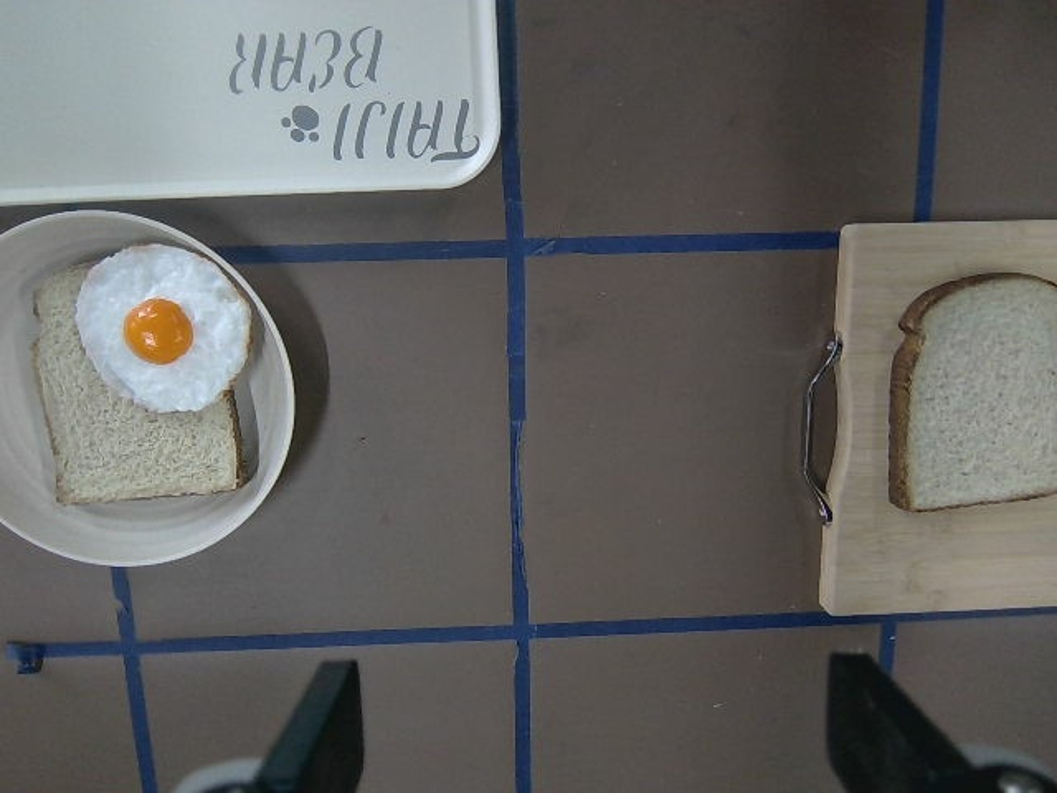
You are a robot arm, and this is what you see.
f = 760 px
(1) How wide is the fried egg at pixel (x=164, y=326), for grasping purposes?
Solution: 9.4 cm
